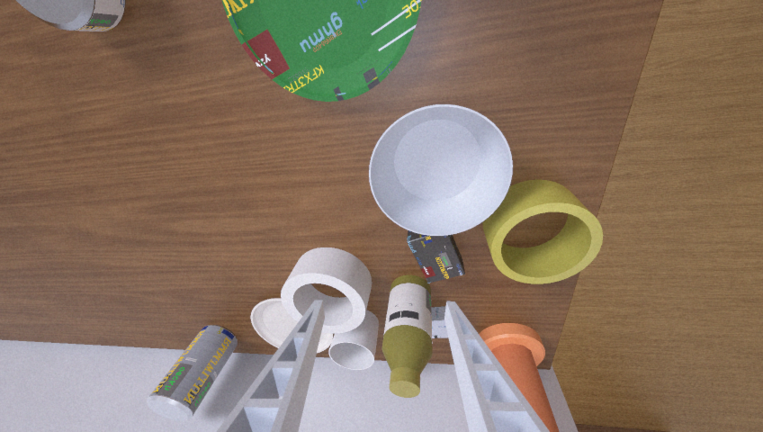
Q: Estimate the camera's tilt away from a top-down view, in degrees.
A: Approx. 32°.
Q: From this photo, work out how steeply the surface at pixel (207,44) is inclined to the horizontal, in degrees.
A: Approx. 0°.
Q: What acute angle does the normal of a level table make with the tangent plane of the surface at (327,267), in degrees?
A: Approx. 0°.
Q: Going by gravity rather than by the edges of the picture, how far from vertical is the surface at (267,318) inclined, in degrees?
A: Approx. 90°.
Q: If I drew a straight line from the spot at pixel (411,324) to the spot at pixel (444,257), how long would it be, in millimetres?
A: Approx. 80 millimetres.
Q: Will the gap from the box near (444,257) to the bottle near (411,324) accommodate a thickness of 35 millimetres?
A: No.
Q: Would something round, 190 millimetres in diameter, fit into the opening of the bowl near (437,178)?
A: No.
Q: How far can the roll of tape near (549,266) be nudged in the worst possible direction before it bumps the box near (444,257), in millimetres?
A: Approx. 34 millimetres.
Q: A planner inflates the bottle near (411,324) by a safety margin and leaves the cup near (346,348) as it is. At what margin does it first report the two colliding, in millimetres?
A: Approx. 48 millimetres.
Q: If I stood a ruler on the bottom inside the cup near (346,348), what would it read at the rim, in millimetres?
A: Approx. 55 millimetres.
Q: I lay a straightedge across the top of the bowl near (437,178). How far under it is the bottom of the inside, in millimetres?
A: Approx. 37 millimetres.
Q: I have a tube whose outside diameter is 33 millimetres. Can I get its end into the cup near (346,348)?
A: Yes.
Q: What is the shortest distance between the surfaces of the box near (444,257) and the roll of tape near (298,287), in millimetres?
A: Approx. 75 millimetres.
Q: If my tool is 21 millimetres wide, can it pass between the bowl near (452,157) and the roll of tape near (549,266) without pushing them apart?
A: No.
